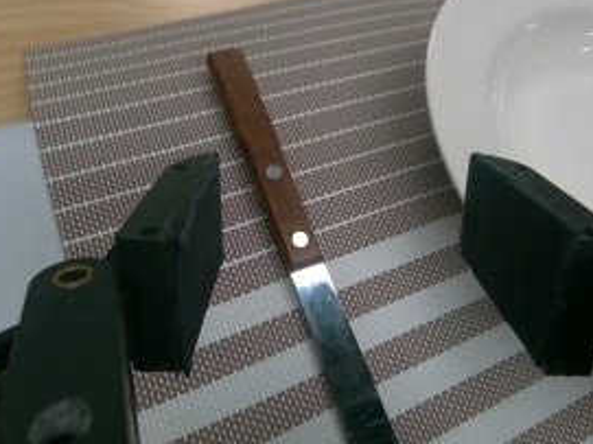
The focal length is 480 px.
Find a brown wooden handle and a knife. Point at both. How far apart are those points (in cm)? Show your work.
Brown wooden handle: at (239, 95), depth ≈ 20.1 cm
Knife: at (349, 377), depth ≈ 16.2 cm
Difference across the image ≈ 11.2 cm
Depth difference = 20.1 − 16.2 = 3.9 cm
Straight-line distance = √(difference across the image² + depth difference²) = √(11.2² + 3.9²) = 11.9 cm
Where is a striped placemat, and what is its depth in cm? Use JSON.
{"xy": [130, 117], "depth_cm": 19.8}
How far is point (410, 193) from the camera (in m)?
0.203
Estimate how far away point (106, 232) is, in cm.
17.2
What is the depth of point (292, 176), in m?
0.187
